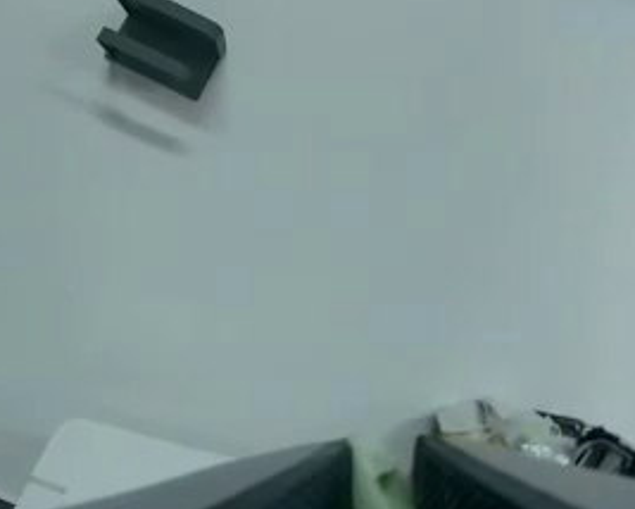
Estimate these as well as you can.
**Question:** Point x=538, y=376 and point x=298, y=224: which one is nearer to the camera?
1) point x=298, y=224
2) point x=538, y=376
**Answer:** 1

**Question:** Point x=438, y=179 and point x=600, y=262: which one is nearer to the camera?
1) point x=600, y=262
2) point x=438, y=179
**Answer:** 2

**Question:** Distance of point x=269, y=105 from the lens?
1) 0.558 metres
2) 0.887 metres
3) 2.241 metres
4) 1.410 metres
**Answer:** 1

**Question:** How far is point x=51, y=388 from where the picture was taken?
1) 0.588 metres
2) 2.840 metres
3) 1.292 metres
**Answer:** 1

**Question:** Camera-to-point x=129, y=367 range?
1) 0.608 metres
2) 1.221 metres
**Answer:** 1

